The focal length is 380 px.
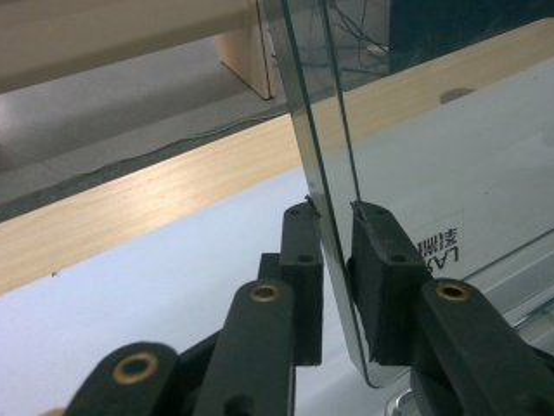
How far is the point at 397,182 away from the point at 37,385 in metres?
0.178

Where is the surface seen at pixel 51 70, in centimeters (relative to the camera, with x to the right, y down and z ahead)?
(-73.2, -44.8, 127.1)

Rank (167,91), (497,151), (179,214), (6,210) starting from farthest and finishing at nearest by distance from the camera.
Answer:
(167,91), (6,210), (179,214), (497,151)

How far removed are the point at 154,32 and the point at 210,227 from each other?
133.5cm

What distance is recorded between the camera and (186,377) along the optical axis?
6.1 centimetres

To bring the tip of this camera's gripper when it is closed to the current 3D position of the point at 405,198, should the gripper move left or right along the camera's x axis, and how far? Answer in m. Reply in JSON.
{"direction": "right", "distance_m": 0.024}

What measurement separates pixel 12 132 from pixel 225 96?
0.944 meters

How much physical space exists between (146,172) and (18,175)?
57.03 inches

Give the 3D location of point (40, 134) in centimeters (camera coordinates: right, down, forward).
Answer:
(-101.7, -31.8, 169.2)

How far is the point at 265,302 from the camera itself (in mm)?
67

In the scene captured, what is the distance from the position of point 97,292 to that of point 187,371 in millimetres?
168

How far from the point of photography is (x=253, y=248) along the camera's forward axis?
21.6 centimetres

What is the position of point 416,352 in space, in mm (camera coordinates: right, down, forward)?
(27, 28, 72)

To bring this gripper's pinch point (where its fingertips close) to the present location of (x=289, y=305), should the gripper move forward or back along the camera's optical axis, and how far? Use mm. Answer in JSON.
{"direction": "back", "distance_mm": 46}

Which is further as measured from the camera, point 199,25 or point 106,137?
point 106,137

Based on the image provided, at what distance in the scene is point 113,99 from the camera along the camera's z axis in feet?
6.126

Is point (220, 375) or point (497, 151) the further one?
point (497, 151)

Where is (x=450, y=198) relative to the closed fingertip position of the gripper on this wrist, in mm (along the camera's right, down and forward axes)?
(45, -11, 18)

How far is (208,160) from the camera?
1.042 ft

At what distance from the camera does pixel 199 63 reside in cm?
206.7

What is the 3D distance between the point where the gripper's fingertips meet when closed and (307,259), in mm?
34

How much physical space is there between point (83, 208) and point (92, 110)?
174.0cm

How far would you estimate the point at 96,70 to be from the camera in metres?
2.130

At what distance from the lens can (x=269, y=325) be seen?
6.1 centimetres

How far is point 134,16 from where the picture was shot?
1.285 metres

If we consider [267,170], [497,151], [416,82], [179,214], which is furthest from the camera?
[267,170]
